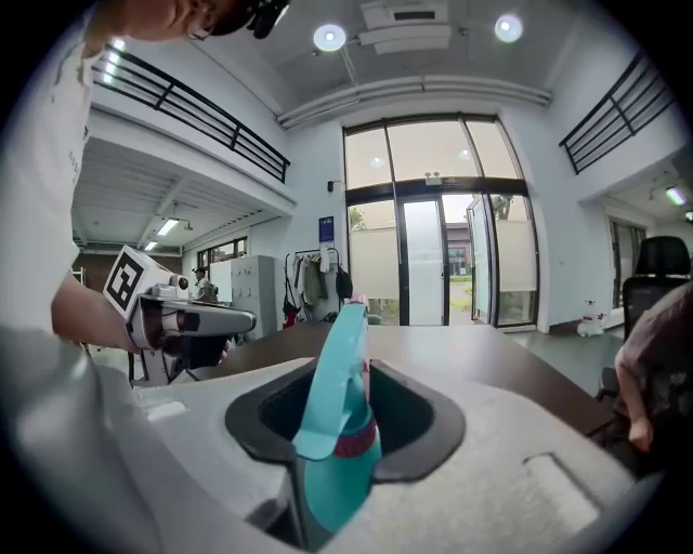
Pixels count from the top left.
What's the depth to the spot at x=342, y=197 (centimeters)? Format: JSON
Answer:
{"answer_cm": 269.6}
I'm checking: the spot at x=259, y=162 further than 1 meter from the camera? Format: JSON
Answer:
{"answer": true}
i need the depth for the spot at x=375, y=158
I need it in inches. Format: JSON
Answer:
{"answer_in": 105.4}
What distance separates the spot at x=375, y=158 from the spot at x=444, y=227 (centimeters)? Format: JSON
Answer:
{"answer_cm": 181.6}
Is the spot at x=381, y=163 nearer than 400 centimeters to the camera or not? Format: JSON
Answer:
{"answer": true}
